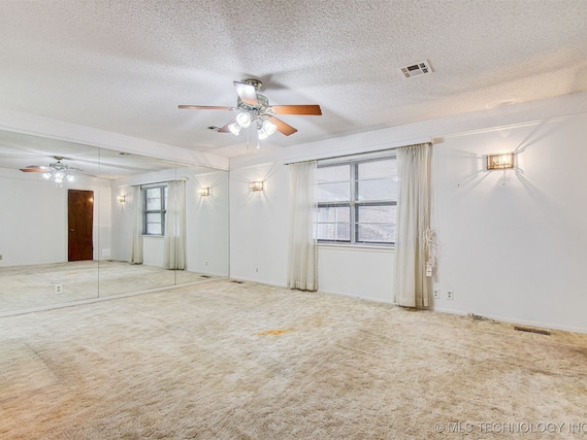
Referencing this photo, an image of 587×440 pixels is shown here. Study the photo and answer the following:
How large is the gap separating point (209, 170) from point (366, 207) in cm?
345

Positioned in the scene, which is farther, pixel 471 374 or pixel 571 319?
pixel 571 319

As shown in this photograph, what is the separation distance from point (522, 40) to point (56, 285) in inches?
243

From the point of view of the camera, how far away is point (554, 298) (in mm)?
3420

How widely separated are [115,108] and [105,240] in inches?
90.8

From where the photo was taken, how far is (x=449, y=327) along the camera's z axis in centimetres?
350

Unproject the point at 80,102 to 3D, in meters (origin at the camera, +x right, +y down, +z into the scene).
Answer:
(-2.53, -1.40, 3.56)

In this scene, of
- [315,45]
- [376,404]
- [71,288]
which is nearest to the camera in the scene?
[376,404]

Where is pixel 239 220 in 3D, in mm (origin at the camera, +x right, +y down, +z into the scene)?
(-1160, 0, 6459)

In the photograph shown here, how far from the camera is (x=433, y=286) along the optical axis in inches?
163

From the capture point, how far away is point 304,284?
5.32m

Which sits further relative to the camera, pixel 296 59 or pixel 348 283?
pixel 348 283

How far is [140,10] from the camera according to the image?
2004 mm

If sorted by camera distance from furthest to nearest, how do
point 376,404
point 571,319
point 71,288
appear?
point 71,288 > point 571,319 > point 376,404

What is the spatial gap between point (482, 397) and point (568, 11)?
270 centimetres

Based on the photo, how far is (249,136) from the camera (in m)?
4.96

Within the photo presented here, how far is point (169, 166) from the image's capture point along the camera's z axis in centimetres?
571

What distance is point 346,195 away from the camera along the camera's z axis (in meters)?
5.11

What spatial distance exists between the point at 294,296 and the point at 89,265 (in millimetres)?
3313

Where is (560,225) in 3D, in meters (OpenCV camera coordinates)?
(3.02, 0.06, 3.39)

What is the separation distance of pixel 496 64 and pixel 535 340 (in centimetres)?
276

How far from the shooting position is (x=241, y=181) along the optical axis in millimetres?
6428

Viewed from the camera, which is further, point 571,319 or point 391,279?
point 391,279
